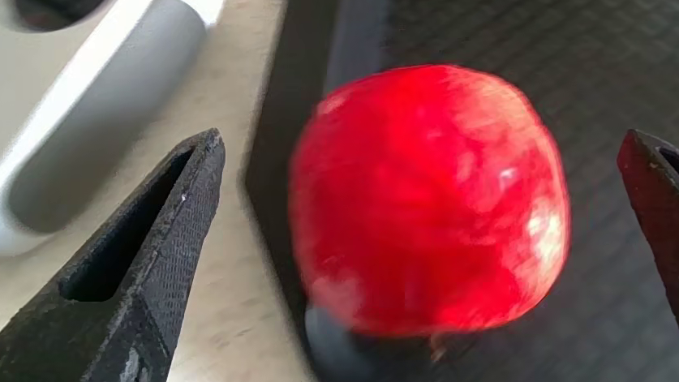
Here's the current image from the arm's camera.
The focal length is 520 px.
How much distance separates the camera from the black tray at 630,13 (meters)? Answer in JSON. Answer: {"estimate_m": 0.218}
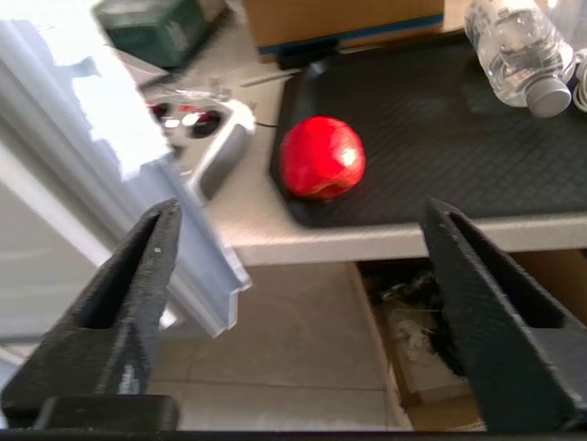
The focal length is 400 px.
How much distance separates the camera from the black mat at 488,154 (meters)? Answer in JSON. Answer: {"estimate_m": 0.405}
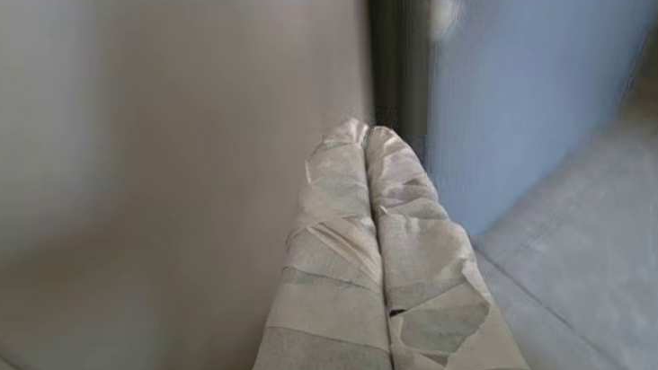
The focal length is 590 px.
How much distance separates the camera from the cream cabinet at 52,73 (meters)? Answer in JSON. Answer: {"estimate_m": 0.470}
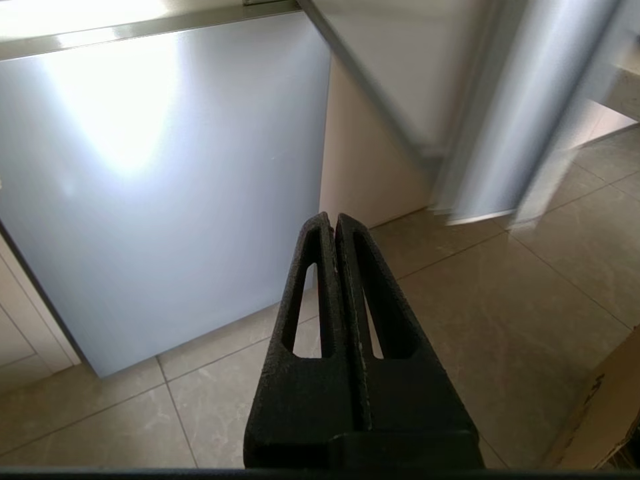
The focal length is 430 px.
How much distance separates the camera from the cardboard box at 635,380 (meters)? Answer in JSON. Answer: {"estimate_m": 0.836}
